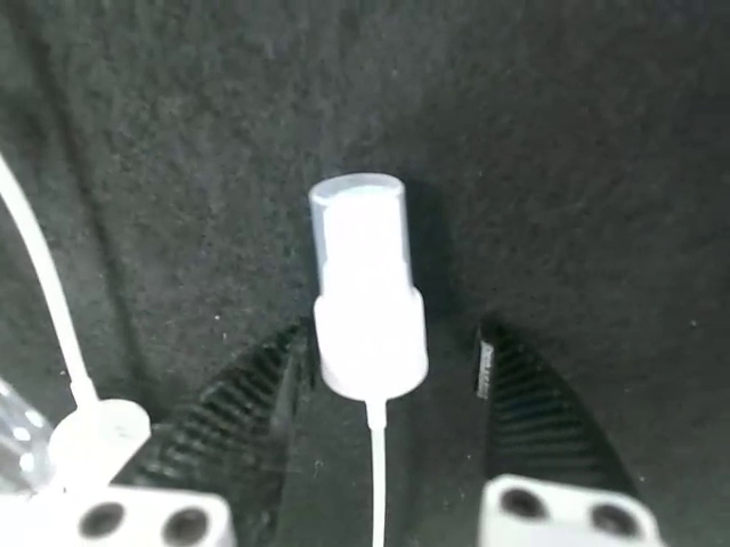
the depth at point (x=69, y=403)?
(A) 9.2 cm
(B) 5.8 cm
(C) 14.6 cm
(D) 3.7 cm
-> C
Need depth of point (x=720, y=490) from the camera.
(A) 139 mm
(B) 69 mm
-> A
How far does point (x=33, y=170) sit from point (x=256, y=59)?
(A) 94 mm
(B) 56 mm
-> B
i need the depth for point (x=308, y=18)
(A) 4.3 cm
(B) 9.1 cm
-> B
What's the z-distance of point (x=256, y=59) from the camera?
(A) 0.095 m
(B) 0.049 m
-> A
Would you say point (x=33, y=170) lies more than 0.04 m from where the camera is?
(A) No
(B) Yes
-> B
